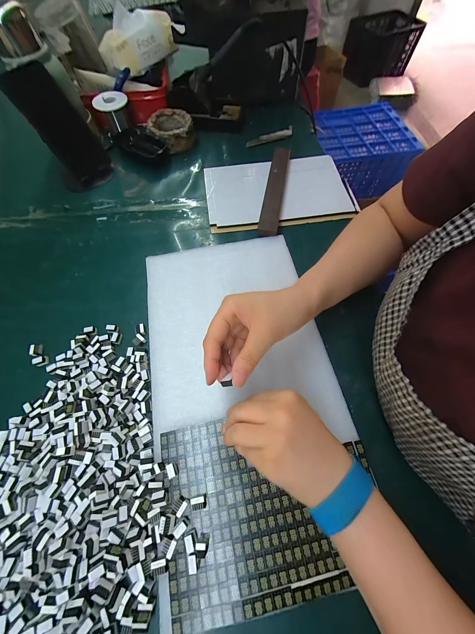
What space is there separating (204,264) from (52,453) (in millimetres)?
272

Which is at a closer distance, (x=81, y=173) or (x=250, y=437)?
(x=250, y=437)

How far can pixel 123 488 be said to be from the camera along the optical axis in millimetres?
228

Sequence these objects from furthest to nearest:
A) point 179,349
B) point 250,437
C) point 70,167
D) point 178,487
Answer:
point 70,167 > point 179,349 > point 178,487 > point 250,437

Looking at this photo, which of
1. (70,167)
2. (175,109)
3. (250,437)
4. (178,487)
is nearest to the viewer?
(250,437)

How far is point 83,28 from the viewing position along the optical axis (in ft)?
1.443

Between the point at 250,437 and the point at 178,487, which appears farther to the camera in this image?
the point at 178,487

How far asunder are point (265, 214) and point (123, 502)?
0.400 meters

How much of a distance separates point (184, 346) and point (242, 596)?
8.85 inches

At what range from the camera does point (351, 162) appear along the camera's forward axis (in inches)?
38.10

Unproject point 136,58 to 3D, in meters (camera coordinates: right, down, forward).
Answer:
(-0.193, -0.495, 0.457)

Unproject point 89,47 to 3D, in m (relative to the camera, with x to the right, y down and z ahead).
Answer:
(-0.285, -0.519, 0.459)

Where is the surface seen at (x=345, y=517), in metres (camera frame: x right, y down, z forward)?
(0.077, 0.142, 0.169)

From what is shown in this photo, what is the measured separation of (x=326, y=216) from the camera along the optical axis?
392mm

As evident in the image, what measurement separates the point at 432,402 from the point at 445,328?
5.8 centimetres

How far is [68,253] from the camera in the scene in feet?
1.222

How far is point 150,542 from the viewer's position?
0.209 m

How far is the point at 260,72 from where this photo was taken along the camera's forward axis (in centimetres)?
49.7

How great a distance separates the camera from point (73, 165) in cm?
41.3

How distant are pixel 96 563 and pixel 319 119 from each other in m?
1.472

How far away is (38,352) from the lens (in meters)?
0.298

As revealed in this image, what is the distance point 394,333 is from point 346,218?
0.254 metres

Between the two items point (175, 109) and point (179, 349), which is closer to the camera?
point (179, 349)
